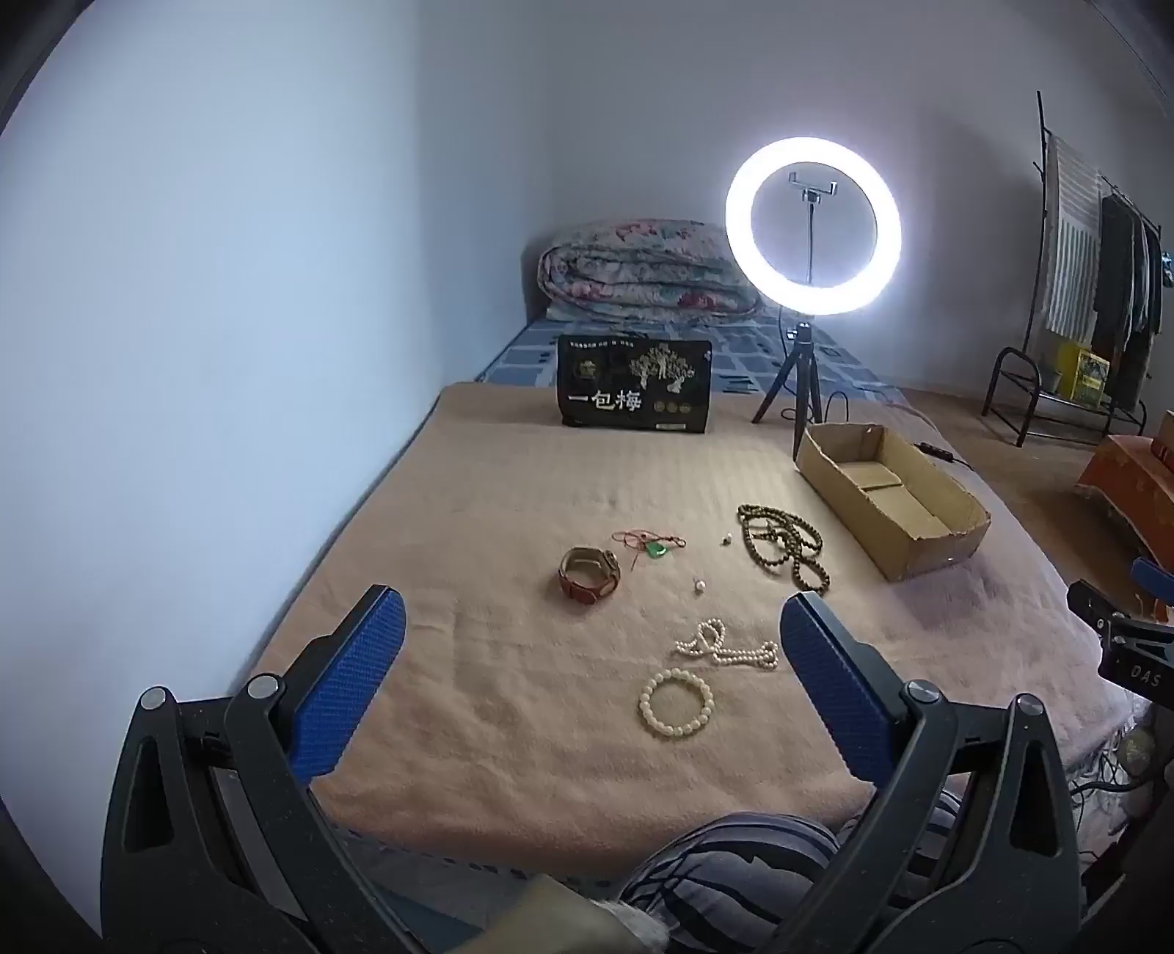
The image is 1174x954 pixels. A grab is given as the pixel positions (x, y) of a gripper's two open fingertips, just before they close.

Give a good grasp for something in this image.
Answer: [[549, 575], [630, 576]]

